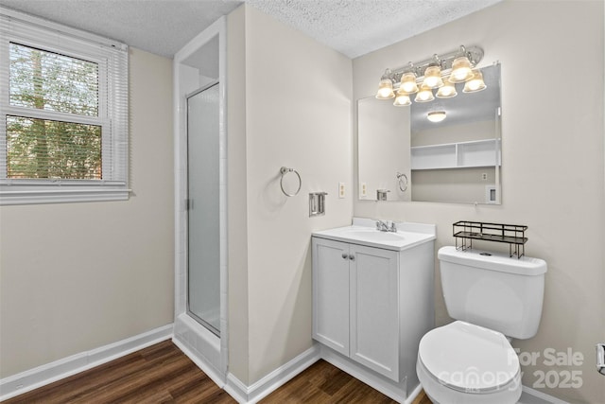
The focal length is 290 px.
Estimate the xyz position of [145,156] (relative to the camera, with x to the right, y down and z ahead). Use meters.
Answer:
(-1.25, -0.36, 2.33)

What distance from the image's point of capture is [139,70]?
2.27 meters

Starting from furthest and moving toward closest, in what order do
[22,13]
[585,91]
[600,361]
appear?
[22,13] → [585,91] → [600,361]

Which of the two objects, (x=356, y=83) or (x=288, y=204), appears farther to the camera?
(x=356, y=83)

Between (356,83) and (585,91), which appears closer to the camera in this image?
(585,91)

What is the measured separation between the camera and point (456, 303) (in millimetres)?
1678

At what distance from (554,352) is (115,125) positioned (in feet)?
10.2

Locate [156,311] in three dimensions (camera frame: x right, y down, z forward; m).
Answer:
(-1.20, 0.90, 2.42)

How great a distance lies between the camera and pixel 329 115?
226 cm

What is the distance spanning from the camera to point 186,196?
240 centimetres

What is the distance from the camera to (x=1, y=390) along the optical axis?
1745 millimetres

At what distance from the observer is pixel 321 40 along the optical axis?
2131mm

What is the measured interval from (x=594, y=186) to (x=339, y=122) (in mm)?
1561

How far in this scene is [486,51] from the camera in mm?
1790

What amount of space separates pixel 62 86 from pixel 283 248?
1804 mm

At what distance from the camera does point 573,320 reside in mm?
1530

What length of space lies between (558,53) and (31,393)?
11.8 ft

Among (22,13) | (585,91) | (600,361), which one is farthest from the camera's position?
(22,13)

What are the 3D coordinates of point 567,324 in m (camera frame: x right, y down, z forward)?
(1.40, 0.65, 1.55)

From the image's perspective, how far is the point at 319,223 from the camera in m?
2.19

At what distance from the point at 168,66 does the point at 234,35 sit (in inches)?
38.0

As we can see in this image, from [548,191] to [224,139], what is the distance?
1.89 metres
